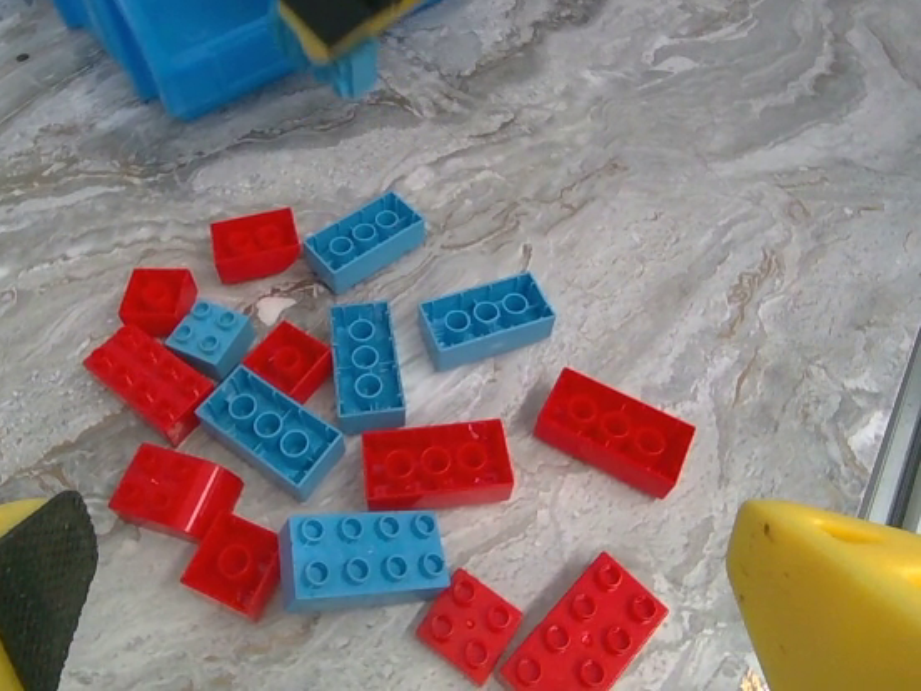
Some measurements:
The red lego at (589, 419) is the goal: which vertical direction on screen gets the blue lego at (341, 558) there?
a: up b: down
a
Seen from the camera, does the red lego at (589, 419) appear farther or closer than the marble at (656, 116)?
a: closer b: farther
a
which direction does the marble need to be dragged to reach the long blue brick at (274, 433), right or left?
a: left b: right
a
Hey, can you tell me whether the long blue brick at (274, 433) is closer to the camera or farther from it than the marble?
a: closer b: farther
a
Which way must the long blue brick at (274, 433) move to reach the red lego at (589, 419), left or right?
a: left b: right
b
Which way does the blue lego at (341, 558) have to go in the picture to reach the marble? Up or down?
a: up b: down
a
